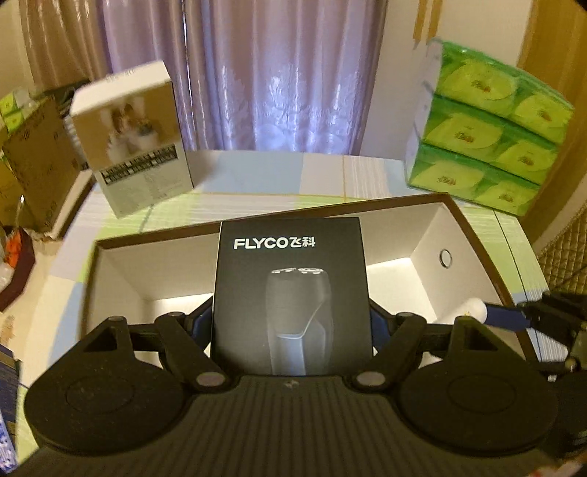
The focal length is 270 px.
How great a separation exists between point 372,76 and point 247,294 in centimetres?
121.9

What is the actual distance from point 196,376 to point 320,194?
36.6 cm

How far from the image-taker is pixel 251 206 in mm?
386

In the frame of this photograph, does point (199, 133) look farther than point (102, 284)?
Yes

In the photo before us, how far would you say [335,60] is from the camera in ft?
3.297

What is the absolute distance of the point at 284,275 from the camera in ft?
0.430

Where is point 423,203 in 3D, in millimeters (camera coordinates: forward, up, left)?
(249, 30, -132)

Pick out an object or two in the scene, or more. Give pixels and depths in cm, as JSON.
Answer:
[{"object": "open cardboard tray", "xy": [477, 250], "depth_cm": 21.2}, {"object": "lilac curtain", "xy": [257, 73], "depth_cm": 110.1}, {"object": "striped tablecloth", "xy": [257, 173], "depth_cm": 43.1}, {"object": "black FLYCO shaver box", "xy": [292, 294], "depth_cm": 12.7}]

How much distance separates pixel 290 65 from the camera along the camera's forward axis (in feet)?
3.435

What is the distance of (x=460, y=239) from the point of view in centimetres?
23.5

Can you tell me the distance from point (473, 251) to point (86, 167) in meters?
1.420

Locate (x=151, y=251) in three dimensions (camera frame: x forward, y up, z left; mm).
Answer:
(217, -15, 122)

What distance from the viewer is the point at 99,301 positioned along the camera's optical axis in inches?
7.07

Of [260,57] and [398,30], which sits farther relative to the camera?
[260,57]

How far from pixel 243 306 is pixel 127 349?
0.064 meters

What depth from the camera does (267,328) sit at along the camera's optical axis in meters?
0.120

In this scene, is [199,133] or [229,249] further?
[199,133]

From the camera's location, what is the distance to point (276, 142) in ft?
4.526
